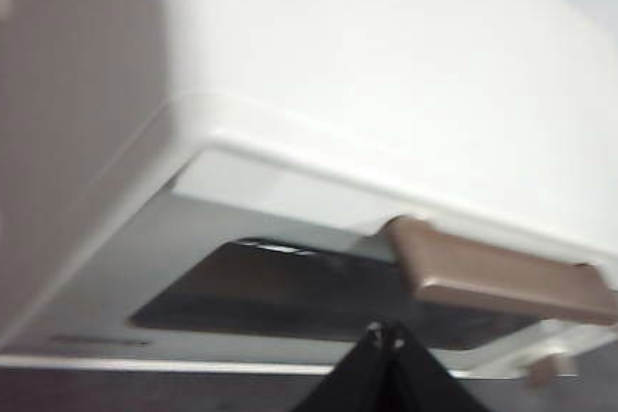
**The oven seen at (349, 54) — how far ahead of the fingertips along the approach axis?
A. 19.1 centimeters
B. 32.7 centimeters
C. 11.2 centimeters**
C

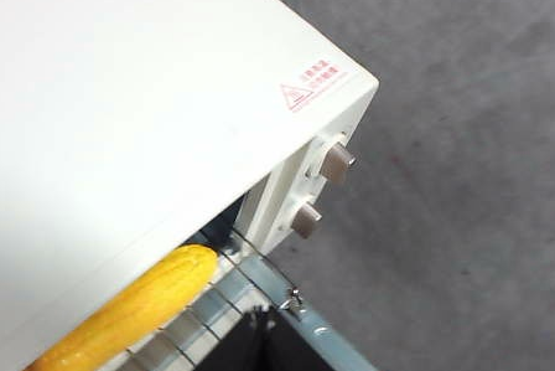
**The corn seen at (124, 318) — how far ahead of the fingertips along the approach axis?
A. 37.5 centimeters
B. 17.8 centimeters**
B

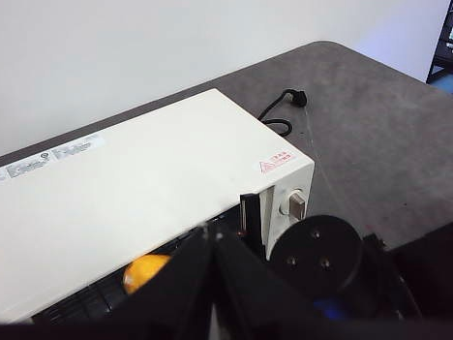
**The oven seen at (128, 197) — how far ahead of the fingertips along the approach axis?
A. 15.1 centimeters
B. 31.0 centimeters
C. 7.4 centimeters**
B

